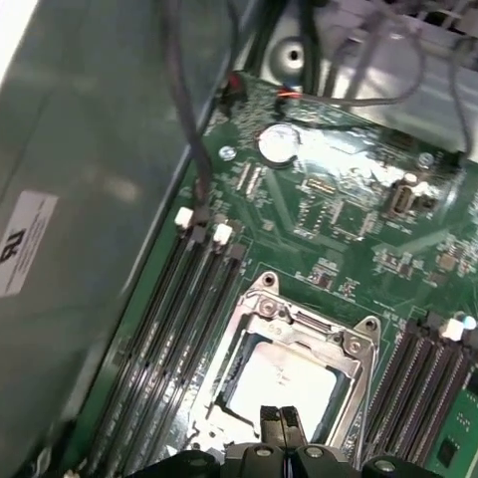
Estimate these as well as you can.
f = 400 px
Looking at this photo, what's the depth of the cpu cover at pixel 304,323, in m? Roughly 0.195m
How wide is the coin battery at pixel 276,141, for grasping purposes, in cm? Roughly 2.1cm
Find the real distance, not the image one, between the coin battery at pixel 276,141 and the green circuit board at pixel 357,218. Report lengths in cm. Roughly 5.6cm
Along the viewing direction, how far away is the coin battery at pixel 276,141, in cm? Roughly 20.0cm
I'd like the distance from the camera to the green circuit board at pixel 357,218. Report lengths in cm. Roughly 20.0cm
